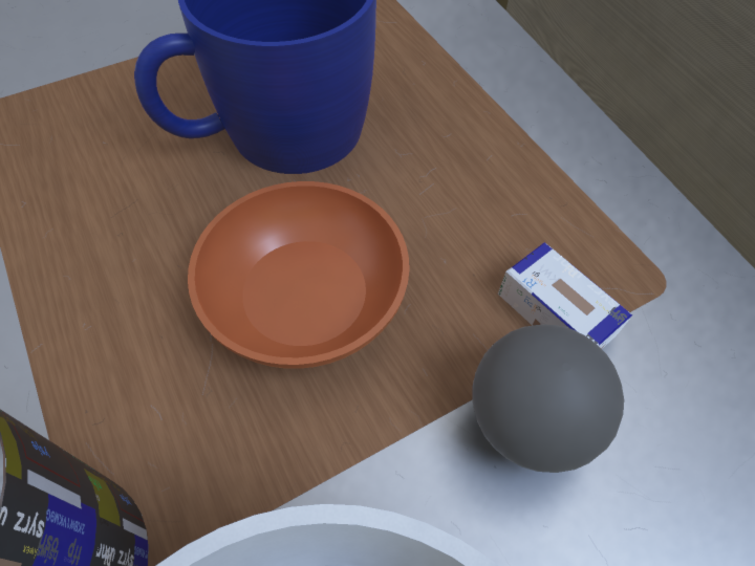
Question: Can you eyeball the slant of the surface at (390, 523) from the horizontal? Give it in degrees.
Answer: 0

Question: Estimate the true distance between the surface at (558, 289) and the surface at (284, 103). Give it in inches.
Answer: 6.1

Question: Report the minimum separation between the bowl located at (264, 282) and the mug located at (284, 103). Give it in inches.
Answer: 1.0

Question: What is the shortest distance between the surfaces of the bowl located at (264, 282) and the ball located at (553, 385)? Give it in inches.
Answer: 1.6

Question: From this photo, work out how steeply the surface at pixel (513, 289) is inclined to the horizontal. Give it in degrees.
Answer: 90

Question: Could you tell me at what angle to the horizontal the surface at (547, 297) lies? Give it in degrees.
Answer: 1

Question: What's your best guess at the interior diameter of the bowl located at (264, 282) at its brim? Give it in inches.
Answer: 3.7

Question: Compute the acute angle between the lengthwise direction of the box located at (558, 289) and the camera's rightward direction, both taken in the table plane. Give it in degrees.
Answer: 50

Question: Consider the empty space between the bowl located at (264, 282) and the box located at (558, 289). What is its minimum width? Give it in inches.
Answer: 1.8

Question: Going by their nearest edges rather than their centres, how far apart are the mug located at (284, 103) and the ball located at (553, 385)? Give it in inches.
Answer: 5.6

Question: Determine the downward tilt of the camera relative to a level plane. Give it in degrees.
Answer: 58

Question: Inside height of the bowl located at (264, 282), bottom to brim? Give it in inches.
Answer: 0.9

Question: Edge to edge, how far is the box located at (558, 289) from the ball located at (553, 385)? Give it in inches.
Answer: 0.3

